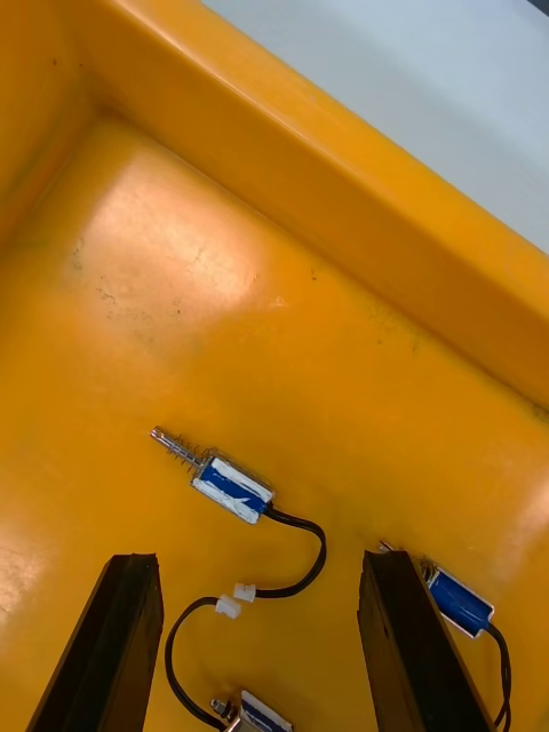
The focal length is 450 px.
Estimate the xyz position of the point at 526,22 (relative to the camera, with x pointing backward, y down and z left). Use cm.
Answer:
(-19.6, -14.6, -11.6)

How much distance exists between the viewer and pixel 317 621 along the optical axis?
0.189m

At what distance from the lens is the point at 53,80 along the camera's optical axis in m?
0.152

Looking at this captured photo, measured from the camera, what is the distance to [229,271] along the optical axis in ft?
0.606

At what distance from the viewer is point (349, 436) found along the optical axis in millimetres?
189

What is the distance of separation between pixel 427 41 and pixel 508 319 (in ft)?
0.447

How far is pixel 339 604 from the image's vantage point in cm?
19.0

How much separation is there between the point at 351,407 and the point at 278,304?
2.08 inches

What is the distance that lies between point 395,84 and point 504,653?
24.4cm

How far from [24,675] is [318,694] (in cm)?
12.2

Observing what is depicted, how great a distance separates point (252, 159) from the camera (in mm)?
145

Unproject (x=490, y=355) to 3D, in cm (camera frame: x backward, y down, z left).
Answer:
(-17.6, 0.0, -8.9)

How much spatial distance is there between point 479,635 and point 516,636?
17mm

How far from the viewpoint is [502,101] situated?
195 mm

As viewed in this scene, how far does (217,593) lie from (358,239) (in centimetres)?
15.2

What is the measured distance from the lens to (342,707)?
19.0cm

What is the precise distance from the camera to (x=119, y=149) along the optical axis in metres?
0.181

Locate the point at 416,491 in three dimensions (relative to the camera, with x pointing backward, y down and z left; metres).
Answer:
(-0.192, 0.058, -0.066)
